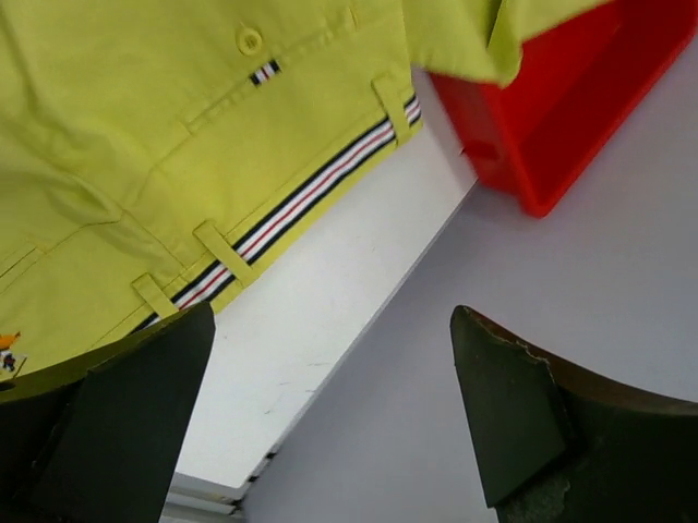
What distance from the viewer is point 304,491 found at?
0.432 m

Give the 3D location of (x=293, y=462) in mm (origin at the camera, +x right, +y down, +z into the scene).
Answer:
(-60, 209, 457)

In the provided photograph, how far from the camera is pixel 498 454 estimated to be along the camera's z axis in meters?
0.104

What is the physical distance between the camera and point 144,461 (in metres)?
0.100

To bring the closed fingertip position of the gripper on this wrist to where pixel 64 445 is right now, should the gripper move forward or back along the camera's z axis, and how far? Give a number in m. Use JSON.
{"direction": "back", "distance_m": 0.077}

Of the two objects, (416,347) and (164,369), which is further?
(416,347)

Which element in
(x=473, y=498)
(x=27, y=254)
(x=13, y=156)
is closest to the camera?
(x=13, y=156)

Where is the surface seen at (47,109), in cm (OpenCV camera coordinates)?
(-15.2, -8.0, 21.2)

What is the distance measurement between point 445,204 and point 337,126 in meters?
0.167

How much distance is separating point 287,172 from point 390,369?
243mm

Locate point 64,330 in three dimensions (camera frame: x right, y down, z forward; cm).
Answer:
(-18.6, 4.1, 27.6)

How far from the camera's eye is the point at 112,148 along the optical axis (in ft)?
0.780

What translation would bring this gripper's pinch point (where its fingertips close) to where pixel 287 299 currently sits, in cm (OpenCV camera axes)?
(-4.6, 1.0, 21.3)

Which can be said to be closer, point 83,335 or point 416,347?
point 83,335

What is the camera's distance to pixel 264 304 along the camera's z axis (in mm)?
353

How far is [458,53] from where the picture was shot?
11.06 inches

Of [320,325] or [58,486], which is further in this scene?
[320,325]

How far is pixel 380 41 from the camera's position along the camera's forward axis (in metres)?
0.271

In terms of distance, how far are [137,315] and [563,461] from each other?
0.280m

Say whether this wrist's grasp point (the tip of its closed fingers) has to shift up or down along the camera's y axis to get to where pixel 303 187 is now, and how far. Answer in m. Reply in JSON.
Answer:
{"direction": "up", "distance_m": 0.073}

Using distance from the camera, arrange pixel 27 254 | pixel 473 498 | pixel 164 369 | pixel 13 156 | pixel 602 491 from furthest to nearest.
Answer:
1. pixel 473 498
2. pixel 27 254
3. pixel 13 156
4. pixel 164 369
5. pixel 602 491

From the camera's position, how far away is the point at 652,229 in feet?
1.181

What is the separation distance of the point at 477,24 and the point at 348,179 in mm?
142

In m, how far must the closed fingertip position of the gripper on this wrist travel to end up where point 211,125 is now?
0.181

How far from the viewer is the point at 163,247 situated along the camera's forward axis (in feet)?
0.896

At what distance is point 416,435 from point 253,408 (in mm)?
151
